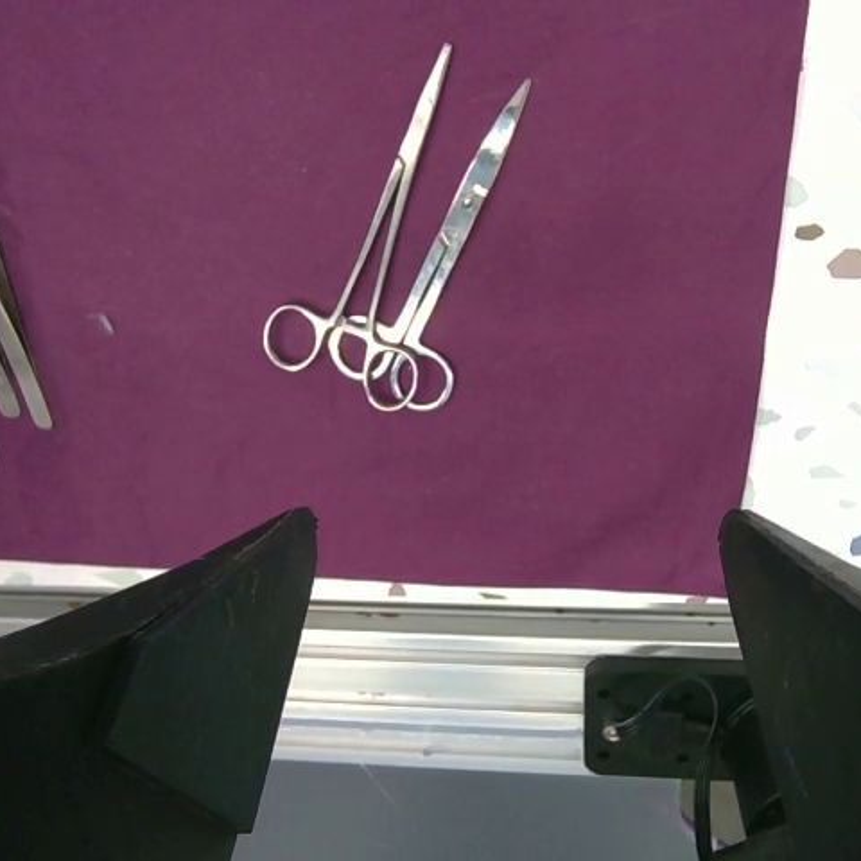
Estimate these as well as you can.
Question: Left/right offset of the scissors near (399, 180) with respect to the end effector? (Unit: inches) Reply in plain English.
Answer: I'd say 1.8 inches to the left.

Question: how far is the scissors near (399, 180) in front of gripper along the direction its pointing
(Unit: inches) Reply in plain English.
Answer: 6.6 inches from the fingertips.

